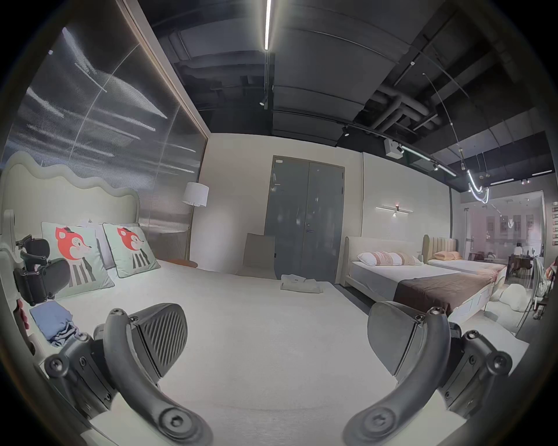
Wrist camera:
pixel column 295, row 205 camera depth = 2.990 meters
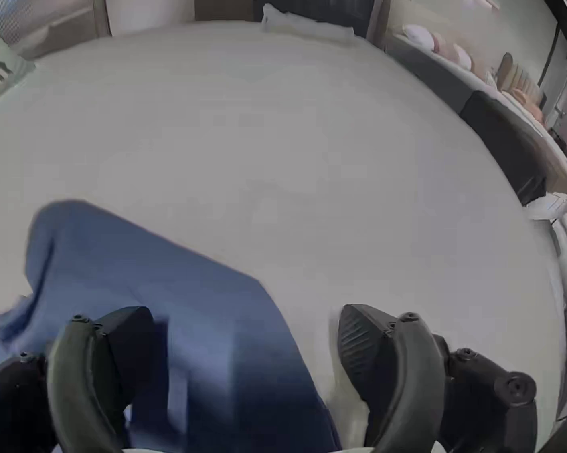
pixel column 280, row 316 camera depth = 0.146 meters
